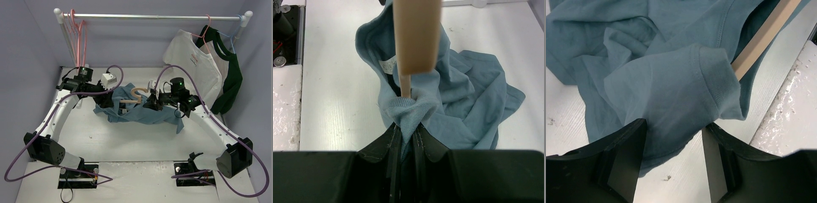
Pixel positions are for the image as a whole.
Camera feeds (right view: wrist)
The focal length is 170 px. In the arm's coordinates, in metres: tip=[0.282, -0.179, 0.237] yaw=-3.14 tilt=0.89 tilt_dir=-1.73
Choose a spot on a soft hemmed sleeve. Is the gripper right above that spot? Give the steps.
Soft hemmed sleeve: at (686, 84)
Spot straight below the gripper: (673, 122)
Gap right in the image ~ 0.006 m
Gap up in the image ~ 0.032 m
Image right, in the arm's axes = (cos(yaw), sin(yaw)) = (cos(-3.14), sin(-3.14)) = (-1.000, -0.002)
Image up, in the arm's axes = (-sin(yaw), cos(yaw)) = (0.002, -1.000)
Move = gap right * image right + gap up * image up = 0.006 * (-1.000, -0.002) + 0.032 * (0.002, -1.000) = (-0.006, -0.032) m
New position = tip + move = (0.282, -0.179) + (-0.006, -0.032) = (0.276, -0.211) m
Length of the move = sqrt((-0.006)**2 + (-0.032)**2) = 0.033 m
Lined up (within 0.02 m)? 0.033 >= 0.02, so no
